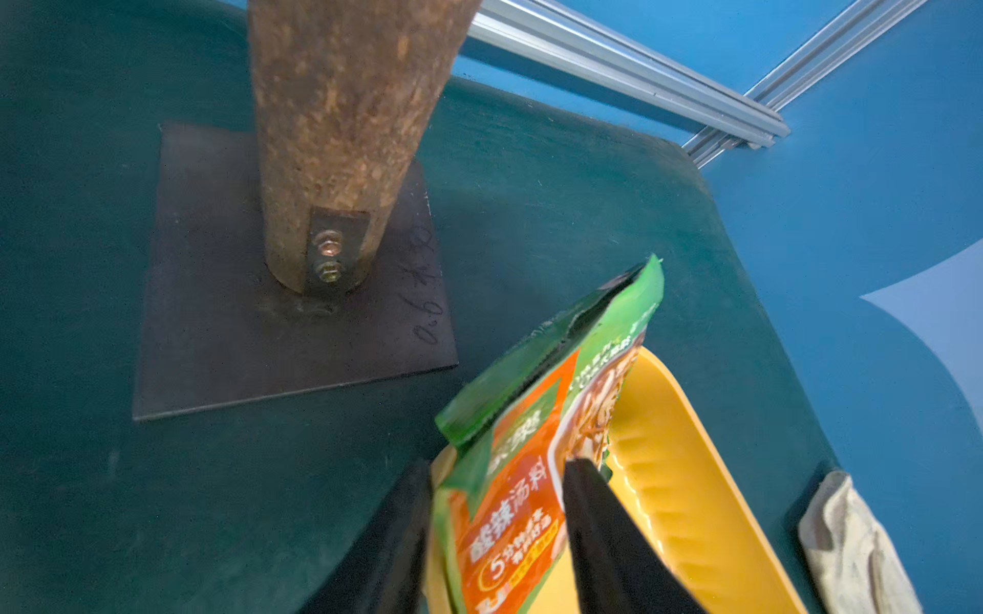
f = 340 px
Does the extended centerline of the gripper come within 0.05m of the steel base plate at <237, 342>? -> no
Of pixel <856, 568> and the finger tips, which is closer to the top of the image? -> the finger tips
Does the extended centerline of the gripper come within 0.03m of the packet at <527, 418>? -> yes
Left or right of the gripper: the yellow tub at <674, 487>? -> right
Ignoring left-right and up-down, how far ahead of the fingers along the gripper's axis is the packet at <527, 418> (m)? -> 0.020m
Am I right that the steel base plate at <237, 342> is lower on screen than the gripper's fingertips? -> no
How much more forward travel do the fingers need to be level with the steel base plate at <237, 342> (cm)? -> 7.4cm
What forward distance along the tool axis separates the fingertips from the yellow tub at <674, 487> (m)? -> 0.079m
